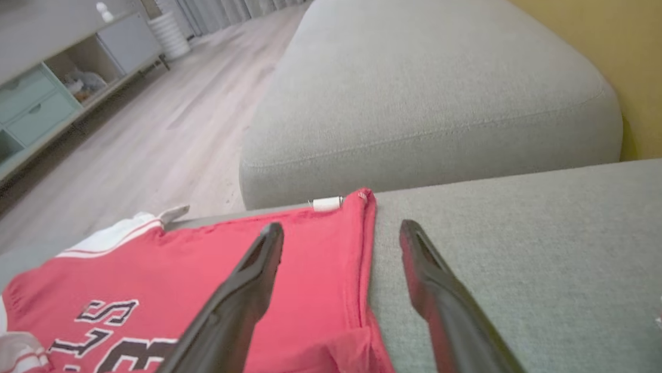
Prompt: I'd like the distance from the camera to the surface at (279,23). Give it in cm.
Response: 270.9 centimeters.

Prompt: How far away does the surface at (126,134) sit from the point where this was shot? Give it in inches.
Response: 70.2 inches.

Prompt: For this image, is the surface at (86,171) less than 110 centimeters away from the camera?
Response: No.

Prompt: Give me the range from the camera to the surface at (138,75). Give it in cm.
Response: 279.1 centimeters.

